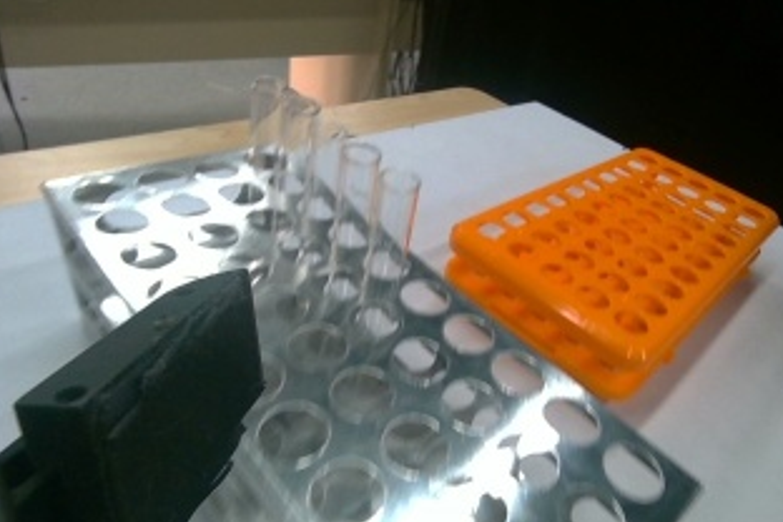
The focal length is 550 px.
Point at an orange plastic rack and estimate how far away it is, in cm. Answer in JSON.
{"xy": [603, 259], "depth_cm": 30.1}
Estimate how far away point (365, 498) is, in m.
0.137
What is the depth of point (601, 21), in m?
1.219
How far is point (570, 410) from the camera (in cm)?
17.7
